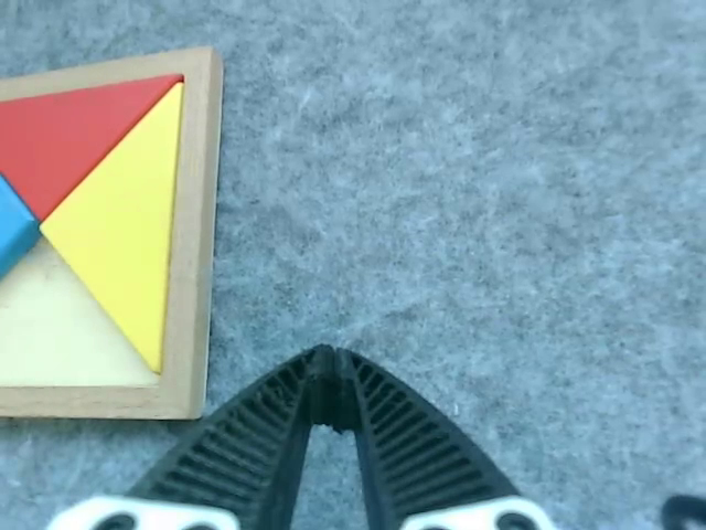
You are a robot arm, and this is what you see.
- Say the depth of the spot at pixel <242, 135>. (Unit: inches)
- 6.5 inches
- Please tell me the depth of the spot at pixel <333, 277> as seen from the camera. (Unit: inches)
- 5.9 inches
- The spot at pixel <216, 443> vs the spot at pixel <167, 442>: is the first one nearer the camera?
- yep
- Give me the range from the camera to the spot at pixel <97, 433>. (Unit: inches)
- 6.1 inches
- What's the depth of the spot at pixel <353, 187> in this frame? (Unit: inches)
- 6.0 inches
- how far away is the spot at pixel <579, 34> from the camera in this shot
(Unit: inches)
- 5.8 inches
